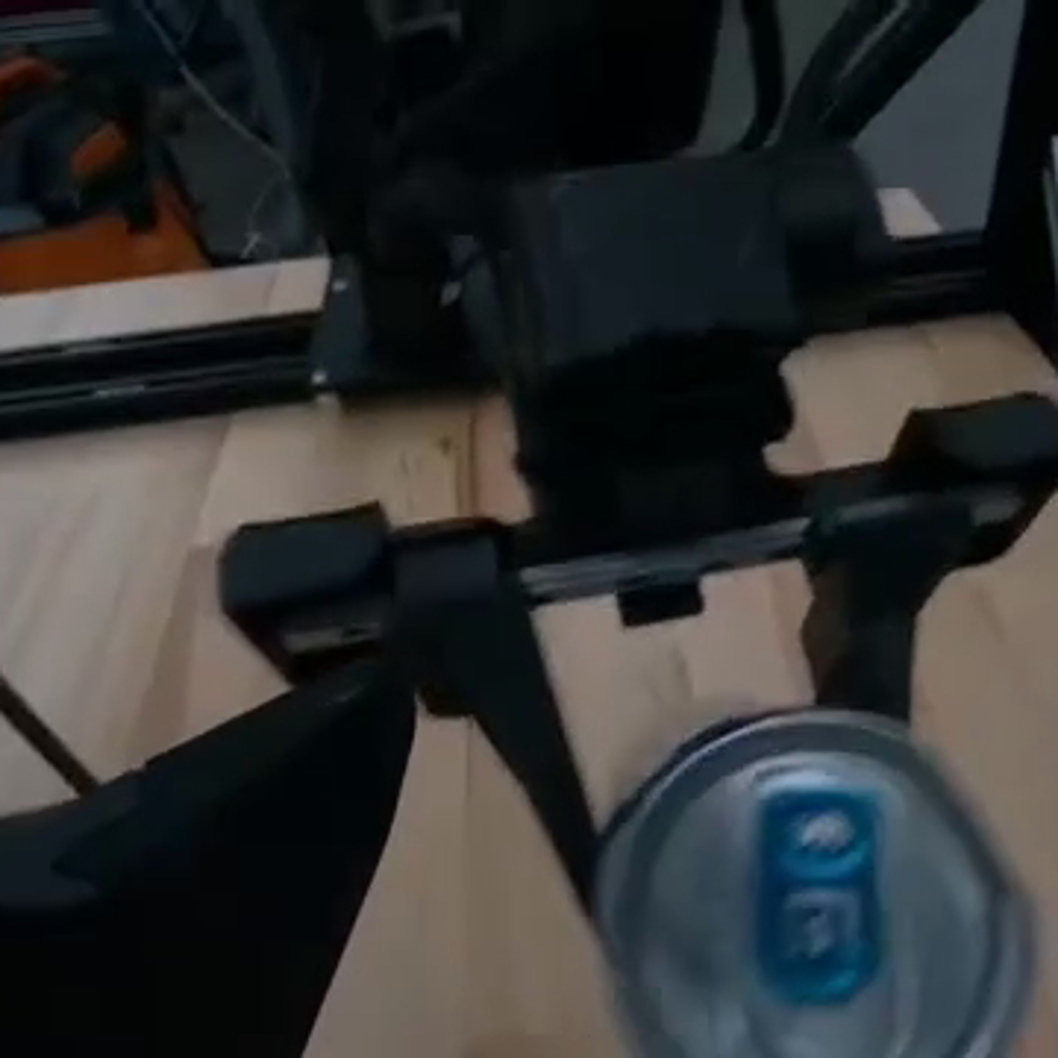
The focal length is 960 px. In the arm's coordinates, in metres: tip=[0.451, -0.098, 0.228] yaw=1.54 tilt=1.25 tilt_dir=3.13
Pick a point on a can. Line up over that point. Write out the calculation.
Can: at (809, 906)
Where the gripper would land: (755, 811)
Offset right in the picture ≈ 0.006 m
Offset up in the picture ≈ -0.010 m
Picture right, in the arm's axes = (cos(yaw), sin(yaw)) = (cos(1.54), sin(1.54)) = (0.031, 1.000)
Picture up, in the arm's axes = (-sin(yaw), cos(yaw)) = (-1.000, 0.031)
Move = offset right × picture right + offset up × picture up = 0.006 × (0.031, 1.000) + (-0.010) × (-1.000, 0.031) = (0.010, 0.006) m
Goal = tip + move = (0.451, -0.098) + (0.010, 0.006) = (0.461, -0.092) m
Length of the move = √(0.010² + 0.006²) = 0.012 m
Lined up before moving (within 0.02 m)? 0.012 < 0.02, so yes
